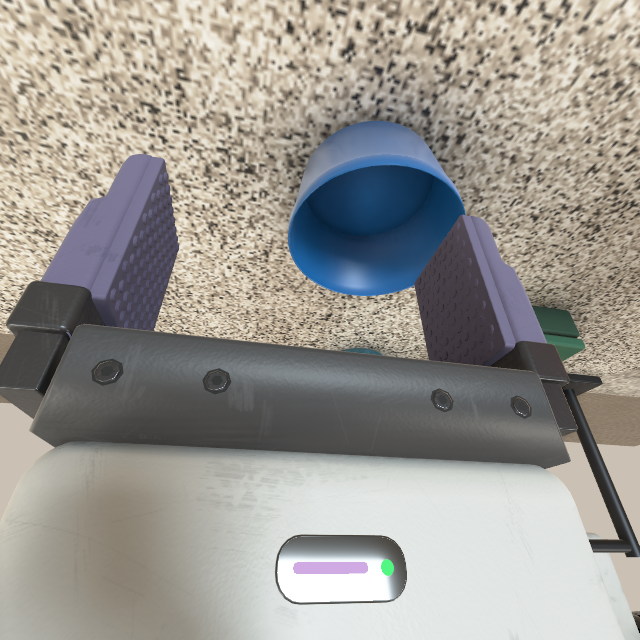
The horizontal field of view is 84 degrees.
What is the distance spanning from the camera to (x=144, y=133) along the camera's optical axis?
0.20 m

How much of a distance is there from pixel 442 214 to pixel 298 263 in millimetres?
93

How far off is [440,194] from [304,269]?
0.10m

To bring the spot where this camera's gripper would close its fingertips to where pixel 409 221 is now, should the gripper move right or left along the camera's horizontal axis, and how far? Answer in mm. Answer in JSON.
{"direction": "right", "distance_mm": 66}

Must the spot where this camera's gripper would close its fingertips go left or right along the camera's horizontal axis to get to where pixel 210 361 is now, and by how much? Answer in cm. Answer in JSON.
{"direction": "left", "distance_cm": 1.7}

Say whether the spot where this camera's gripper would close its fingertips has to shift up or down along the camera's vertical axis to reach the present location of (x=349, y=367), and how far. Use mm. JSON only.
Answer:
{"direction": "down", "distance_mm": 41}

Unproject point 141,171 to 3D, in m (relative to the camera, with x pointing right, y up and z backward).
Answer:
(-0.049, 0.041, -0.097)

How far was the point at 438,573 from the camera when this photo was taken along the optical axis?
5.3 centimetres

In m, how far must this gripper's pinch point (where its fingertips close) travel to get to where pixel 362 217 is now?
0.13

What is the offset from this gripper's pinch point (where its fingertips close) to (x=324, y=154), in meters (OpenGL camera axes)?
(0.005, 0.056, -0.061)

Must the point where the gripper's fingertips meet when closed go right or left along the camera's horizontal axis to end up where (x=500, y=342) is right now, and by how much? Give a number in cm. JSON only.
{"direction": "right", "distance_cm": 5.0}

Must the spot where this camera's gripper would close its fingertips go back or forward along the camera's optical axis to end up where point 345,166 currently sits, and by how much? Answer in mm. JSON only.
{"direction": "forward", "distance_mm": 38}

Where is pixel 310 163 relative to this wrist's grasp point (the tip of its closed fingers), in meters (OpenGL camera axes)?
(-0.003, 0.057, -0.074)

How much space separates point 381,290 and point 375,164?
97mm

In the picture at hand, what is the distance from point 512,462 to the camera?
0.226 ft

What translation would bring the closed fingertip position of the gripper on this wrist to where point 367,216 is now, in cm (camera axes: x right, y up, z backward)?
(3.6, 4.1, -12.0)

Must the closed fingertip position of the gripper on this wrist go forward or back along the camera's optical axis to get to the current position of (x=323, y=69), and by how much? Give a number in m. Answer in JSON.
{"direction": "forward", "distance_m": 0.047}

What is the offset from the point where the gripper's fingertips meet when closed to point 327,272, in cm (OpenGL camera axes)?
(0.8, 0.0, -11.2)

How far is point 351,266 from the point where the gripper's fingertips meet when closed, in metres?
0.12

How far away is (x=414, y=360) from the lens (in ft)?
0.24
